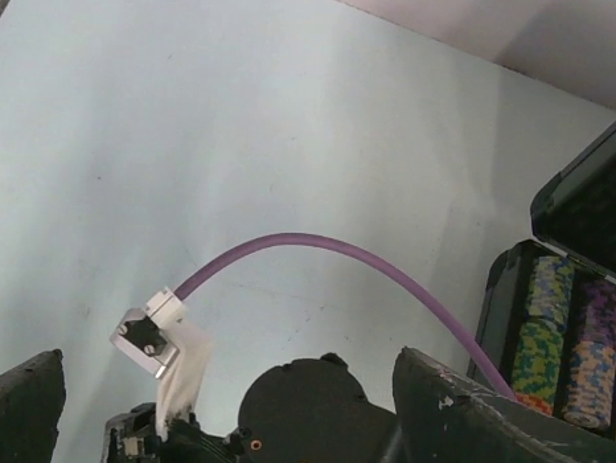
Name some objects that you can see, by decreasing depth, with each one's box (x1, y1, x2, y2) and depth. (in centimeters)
- poker chip: [526, 255, 574, 332]; 50.8 cm
- poker chip: [512, 320, 563, 414]; 47.1 cm

